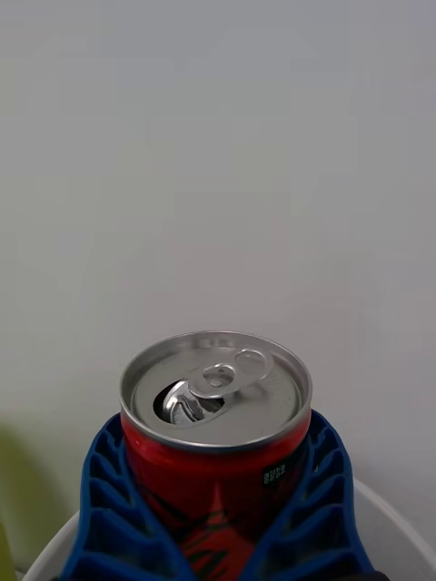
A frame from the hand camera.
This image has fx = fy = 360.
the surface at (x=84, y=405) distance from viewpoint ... 278 mm
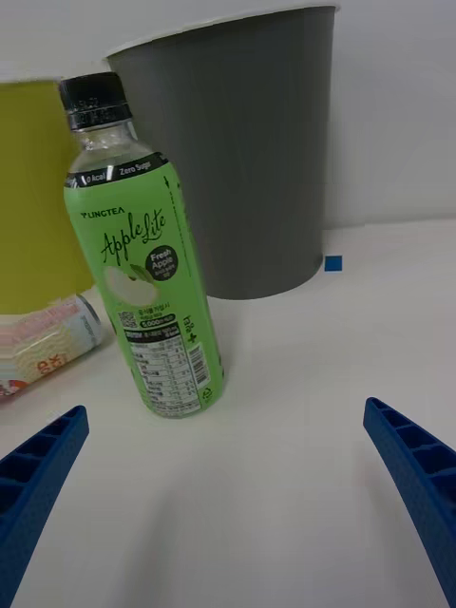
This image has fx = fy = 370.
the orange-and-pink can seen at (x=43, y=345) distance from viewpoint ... 305 mm
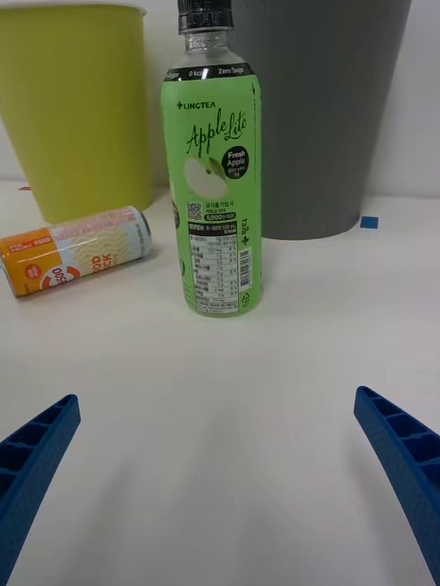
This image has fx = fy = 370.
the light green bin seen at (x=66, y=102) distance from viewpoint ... 397 mm
